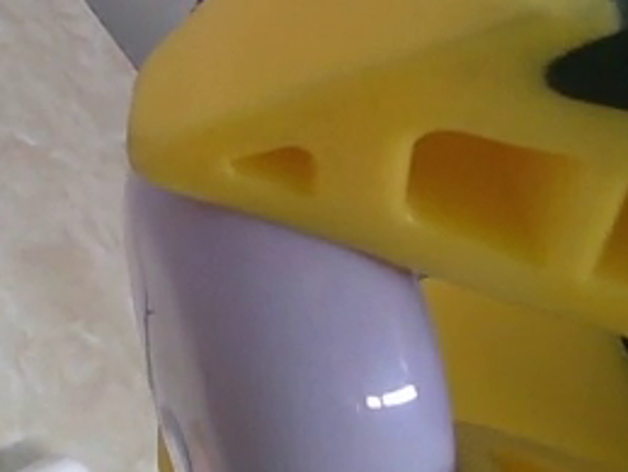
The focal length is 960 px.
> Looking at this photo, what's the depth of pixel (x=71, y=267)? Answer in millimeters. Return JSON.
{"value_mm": 456}
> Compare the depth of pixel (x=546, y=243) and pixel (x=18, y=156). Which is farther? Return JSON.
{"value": "pixel (x=18, y=156)"}
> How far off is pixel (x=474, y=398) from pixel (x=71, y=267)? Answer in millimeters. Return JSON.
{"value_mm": 358}
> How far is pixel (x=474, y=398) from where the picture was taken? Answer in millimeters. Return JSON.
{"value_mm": 125}
